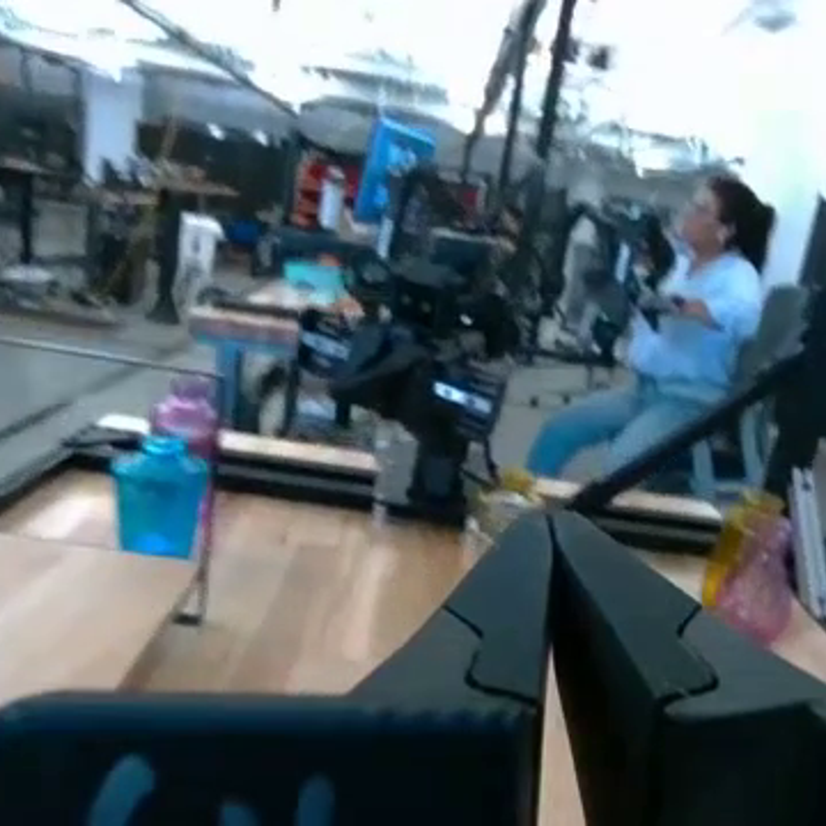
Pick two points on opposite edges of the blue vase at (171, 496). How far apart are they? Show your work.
Actual size ~ 6.2 cm
Endpoints: (118, 496), (203, 496)
Size in pixels = 203 - 118 = 85 px
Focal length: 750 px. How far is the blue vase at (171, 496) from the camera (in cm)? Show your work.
Distance = focal length * actual size / size in pixels = 750 * 6.2 / 85 = 54.7 cm
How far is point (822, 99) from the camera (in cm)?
408.6
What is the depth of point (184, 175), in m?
4.821
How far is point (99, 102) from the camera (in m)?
4.815
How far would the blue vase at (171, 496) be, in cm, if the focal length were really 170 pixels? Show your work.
Distance = focal length * actual size / size in pixels = 170 * 6.2 / 85 = 12.4 cm
